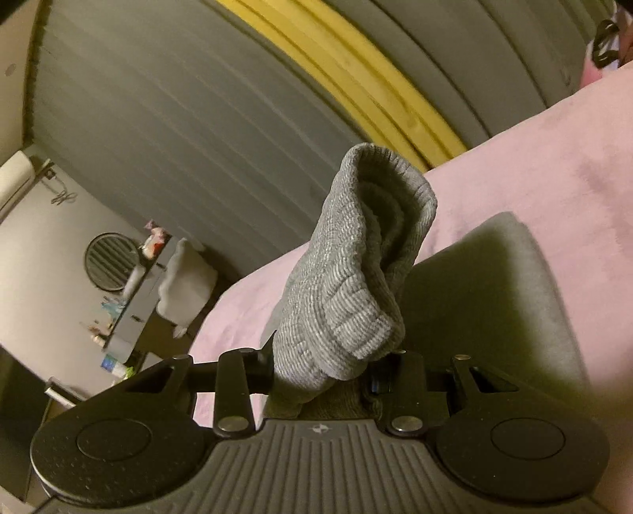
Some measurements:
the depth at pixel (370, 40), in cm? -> Approximately 84.5 cm
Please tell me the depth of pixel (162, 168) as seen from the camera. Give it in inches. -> Approximately 59.1 in
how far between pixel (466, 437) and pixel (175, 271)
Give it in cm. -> Approximately 178.0 cm
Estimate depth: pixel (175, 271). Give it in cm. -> Approximately 159.2 cm
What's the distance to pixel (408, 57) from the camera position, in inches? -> Approximately 34.0 in
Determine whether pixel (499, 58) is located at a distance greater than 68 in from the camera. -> No
